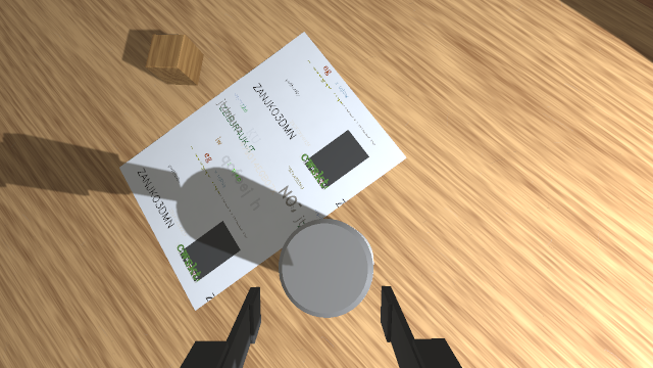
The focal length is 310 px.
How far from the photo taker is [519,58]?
0.355 meters

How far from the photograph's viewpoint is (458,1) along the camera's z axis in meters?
0.378

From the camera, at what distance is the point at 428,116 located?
358 millimetres

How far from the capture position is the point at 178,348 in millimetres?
353

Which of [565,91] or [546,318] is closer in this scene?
[546,318]

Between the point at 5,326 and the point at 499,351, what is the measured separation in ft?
1.887

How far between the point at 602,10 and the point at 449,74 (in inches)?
7.06

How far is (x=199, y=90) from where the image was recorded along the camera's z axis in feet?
1.344

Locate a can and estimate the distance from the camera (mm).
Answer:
(325,268), 237 mm

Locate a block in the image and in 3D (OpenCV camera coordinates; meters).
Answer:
(174,59), at (-0.180, -0.147, 0.371)

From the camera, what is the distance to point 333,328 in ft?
1.090

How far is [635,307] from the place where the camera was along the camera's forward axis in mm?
296

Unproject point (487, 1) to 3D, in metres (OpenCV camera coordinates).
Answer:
(0.191, -0.217, 0.373)

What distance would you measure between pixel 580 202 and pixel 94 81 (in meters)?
0.617

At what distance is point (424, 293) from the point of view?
32.5 centimetres

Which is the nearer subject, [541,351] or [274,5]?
[541,351]

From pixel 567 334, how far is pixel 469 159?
191mm

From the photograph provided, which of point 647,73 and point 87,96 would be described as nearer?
point 647,73

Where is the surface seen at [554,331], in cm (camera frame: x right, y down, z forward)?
(22.0, 14.2, 30.2)
